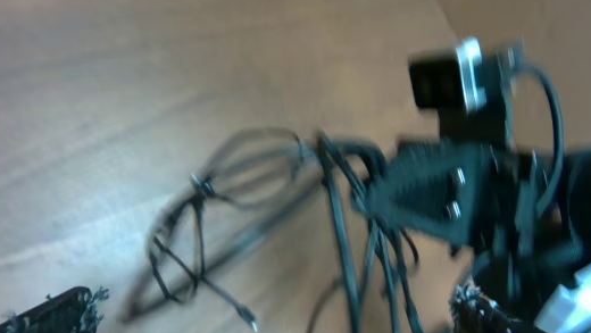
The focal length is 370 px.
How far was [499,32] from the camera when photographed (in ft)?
2.545

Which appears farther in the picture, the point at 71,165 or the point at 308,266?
the point at 308,266

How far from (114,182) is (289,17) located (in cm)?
40.4

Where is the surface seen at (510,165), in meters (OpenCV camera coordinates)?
(0.132, -0.001, 0.231)

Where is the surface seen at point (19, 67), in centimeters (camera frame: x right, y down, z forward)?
(-33.8, -12.2, 44.1)

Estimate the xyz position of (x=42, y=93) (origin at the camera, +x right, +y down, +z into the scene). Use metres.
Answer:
(-0.311, -0.090, 0.442)

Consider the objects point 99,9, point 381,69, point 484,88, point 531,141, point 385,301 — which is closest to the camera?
point 484,88

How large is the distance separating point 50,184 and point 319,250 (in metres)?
0.360

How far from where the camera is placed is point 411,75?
26.4cm

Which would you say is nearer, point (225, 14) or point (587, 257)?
point (587, 257)

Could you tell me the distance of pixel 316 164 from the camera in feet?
1.914

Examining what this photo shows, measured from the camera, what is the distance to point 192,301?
1.463 ft

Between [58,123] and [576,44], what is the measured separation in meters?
0.846

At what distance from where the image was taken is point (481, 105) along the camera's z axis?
0.244 meters

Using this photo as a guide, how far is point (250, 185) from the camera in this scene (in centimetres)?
52.5

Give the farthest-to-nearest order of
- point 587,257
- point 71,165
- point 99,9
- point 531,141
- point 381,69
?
point 531,141
point 381,69
point 99,9
point 71,165
point 587,257

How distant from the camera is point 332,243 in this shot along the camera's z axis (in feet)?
1.818

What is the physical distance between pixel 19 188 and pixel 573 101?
904 mm

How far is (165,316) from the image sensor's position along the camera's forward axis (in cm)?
42.9

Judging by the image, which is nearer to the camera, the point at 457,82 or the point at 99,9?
the point at 457,82

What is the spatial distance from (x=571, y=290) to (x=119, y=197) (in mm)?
455

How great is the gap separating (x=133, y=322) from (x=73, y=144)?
0.225 metres

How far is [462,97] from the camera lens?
243mm
